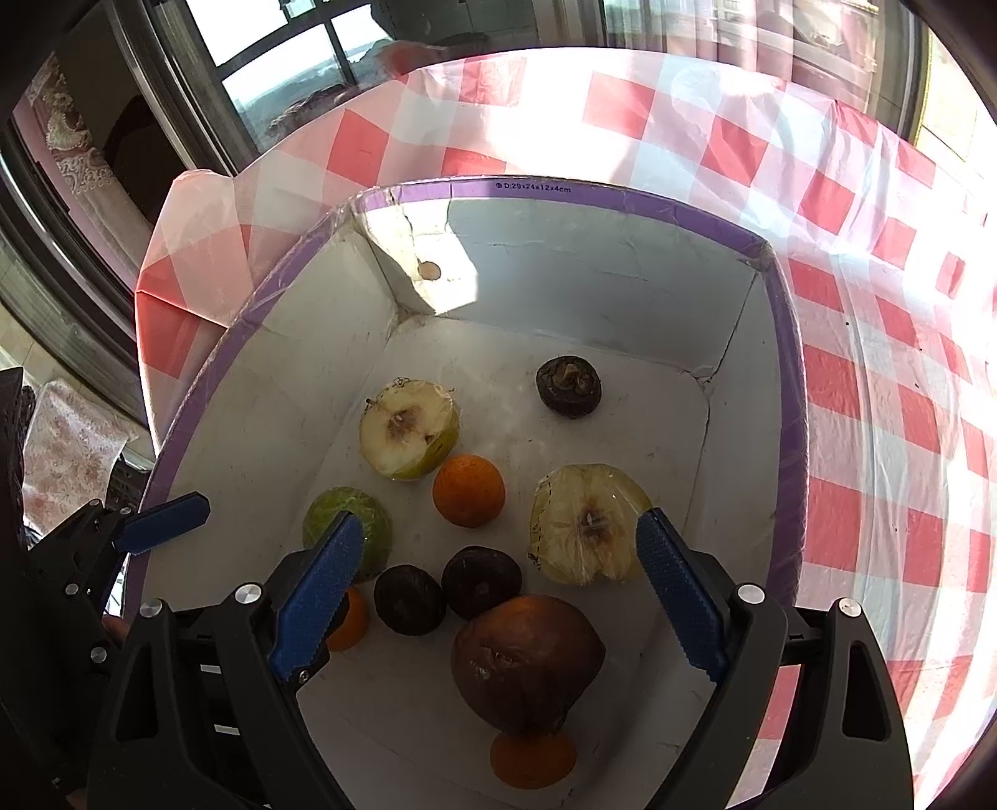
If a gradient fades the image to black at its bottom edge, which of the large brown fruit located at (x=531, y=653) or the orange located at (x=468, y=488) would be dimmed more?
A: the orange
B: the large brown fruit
B: the large brown fruit
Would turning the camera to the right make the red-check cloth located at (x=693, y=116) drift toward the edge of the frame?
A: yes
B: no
B: no
